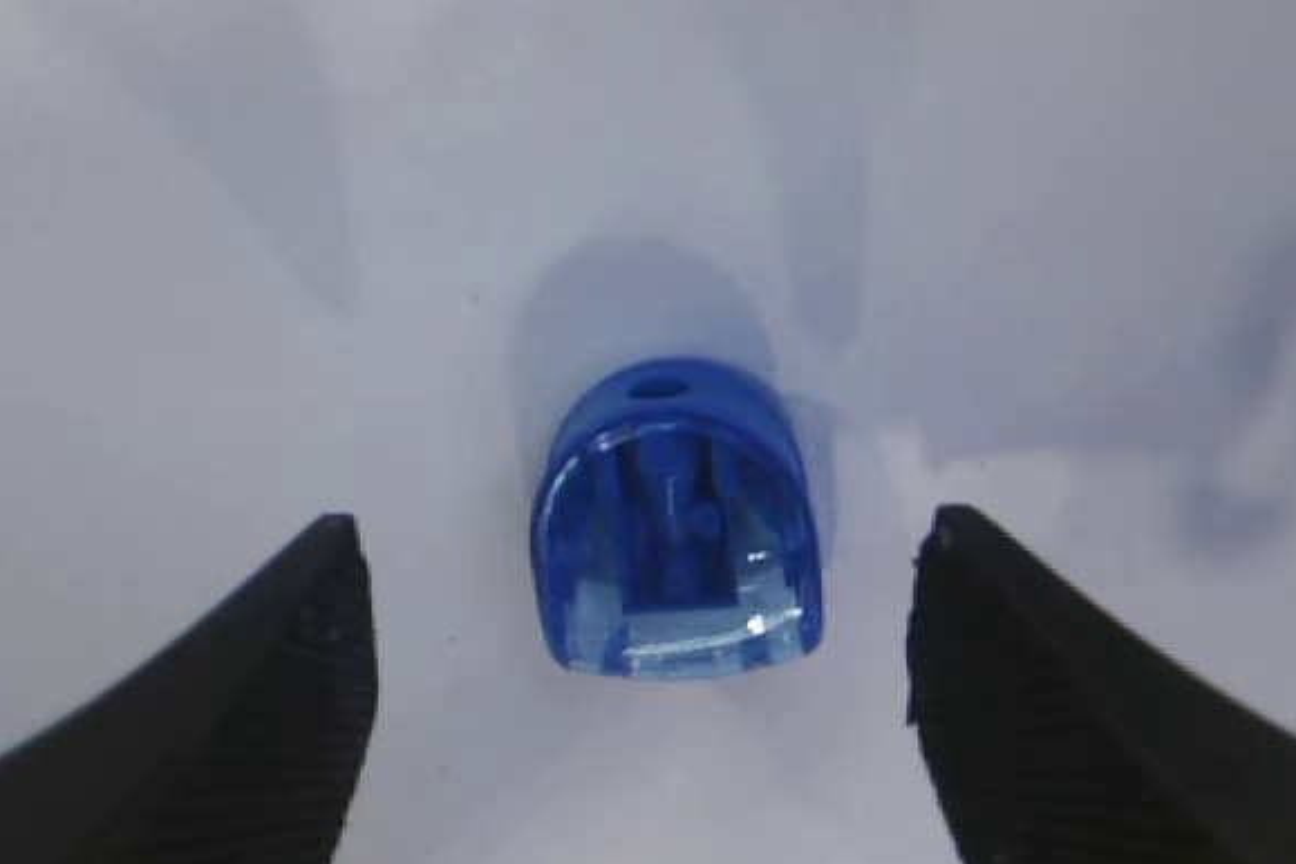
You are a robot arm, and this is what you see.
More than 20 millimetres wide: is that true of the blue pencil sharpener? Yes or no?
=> yes
